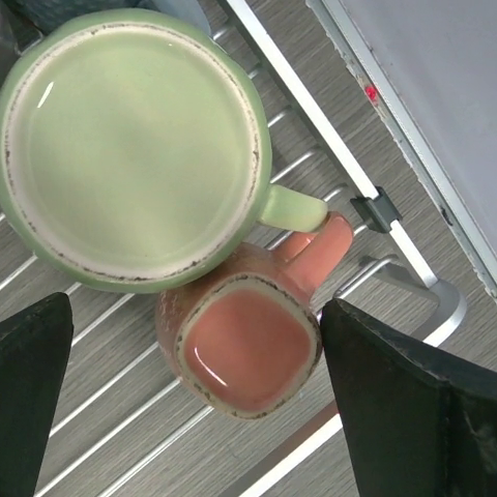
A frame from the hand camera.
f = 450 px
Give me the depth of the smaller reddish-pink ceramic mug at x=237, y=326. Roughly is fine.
Roughly 14 centimetres from the viewpoint.
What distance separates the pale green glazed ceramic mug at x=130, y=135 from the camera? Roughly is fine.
It's roughly 12 centimetres from the lens.
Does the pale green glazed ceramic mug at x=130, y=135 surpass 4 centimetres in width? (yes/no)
Yes
